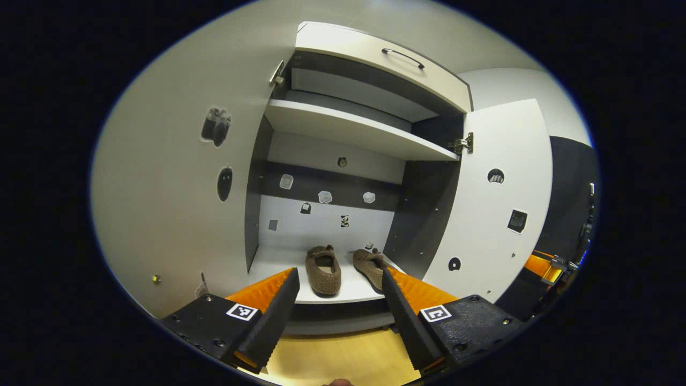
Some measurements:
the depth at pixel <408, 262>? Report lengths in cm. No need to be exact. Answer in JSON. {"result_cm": 51}
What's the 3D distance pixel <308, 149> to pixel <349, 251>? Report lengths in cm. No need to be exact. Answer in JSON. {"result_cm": 45}
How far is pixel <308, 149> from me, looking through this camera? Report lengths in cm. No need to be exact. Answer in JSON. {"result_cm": 52}
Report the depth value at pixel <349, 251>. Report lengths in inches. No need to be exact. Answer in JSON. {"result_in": 25}
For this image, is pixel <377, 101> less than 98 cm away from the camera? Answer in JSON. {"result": true}
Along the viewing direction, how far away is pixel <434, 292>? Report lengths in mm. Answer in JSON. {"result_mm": 91}
